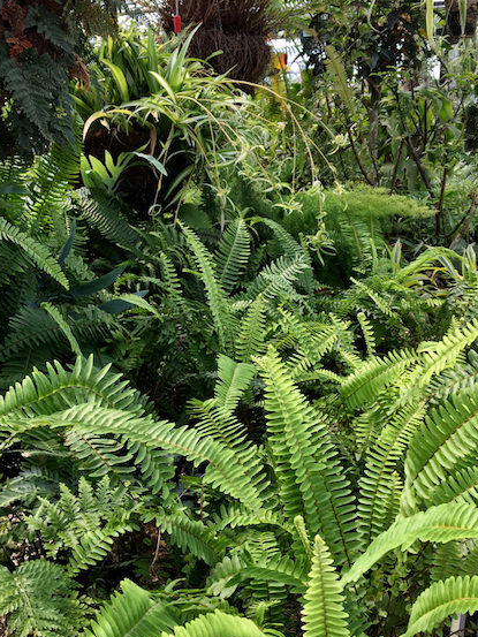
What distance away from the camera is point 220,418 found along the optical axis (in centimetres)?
107

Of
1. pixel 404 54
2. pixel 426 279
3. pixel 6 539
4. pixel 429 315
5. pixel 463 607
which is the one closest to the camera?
pixel 463 607

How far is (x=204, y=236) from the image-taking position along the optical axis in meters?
2.06

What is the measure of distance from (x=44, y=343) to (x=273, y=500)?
58 centimetres

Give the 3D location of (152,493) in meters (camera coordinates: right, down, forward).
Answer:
(-0.14, 0.28, 1.05)

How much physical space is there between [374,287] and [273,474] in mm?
922

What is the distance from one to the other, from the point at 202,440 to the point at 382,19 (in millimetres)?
2580

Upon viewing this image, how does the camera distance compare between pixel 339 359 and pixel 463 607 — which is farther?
pixel 339 359

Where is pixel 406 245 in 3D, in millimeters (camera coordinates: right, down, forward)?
(726, -314, 2861)

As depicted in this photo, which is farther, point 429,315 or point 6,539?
point 429,315

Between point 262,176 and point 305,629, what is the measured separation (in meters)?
1.77

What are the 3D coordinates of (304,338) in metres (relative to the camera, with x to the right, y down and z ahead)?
(0.15, 0.04, 1.46)

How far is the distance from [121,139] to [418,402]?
1.26 m

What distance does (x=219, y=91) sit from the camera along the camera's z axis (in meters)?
2.37

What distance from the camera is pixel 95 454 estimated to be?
1.06 m

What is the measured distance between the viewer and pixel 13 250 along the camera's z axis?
1.37 metres

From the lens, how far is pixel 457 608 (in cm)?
72

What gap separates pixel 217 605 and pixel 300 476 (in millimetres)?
224

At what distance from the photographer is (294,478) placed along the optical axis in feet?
3.24

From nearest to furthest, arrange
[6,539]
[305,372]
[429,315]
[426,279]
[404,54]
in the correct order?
[6,539], [305,372], [429,315], [426,279], [404,54]

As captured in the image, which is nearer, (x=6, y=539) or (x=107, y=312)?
(x=6, y=539)

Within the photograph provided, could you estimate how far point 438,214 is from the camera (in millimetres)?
2848

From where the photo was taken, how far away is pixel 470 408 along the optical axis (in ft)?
3.15
